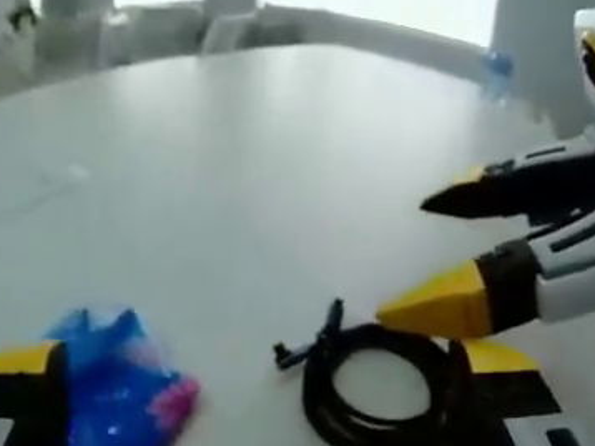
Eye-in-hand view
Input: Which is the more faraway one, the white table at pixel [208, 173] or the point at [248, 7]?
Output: That would be the point at [248, 7].
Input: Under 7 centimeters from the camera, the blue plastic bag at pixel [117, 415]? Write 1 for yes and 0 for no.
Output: 0
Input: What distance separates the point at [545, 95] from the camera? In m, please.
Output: 1.577 meters, roughly.
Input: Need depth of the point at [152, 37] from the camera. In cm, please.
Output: The depth is 203.7 centimeters.
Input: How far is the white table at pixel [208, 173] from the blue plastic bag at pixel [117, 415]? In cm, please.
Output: About 30.6 centimeters.
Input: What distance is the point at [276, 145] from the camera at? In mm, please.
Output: 497 millimeters.
